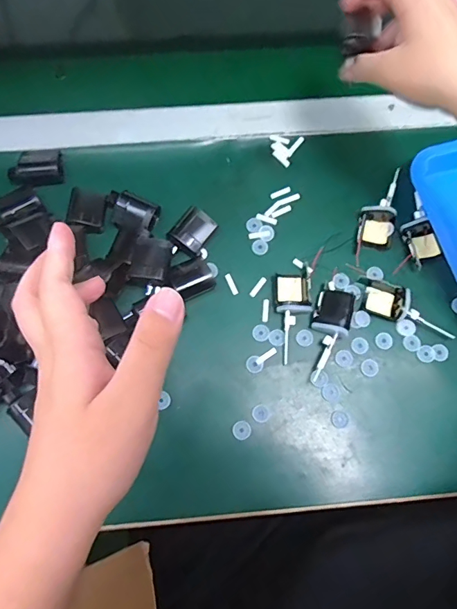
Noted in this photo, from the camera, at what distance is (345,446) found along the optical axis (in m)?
0.40

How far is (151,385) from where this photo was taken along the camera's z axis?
210 millimetres

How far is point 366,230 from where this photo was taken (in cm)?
46.5

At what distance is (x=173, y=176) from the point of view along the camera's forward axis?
0.47 metres

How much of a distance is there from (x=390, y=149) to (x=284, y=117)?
0.415 feet

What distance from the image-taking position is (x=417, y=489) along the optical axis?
0.39m

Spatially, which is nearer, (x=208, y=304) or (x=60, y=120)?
(x=208, y=304)

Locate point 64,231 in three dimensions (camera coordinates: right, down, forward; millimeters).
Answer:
(-99, -44, 256)

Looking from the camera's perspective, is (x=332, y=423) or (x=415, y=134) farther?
(x=415, y=134)

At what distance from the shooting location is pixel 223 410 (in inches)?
16.22

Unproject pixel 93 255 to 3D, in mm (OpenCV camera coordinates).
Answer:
(-140, -51, 442)

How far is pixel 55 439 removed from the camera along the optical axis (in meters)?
0.21

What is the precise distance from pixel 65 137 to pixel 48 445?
392 millimetres

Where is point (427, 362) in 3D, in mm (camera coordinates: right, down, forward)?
(200, 58, 428)

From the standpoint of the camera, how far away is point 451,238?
435 mm

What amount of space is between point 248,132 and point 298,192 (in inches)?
3.80

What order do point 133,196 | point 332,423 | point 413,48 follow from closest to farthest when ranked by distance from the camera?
1. point 413,48
2. point 332,423
3. point 133,196

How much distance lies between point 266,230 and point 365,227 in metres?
0.11

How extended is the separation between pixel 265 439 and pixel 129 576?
6.67 inches

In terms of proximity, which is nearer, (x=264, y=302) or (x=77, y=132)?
(x=264, y=302)

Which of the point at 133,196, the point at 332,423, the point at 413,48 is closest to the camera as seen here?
the point at 413,48

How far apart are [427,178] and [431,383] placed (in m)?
0.21

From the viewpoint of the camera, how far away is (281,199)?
47.2 centimetres
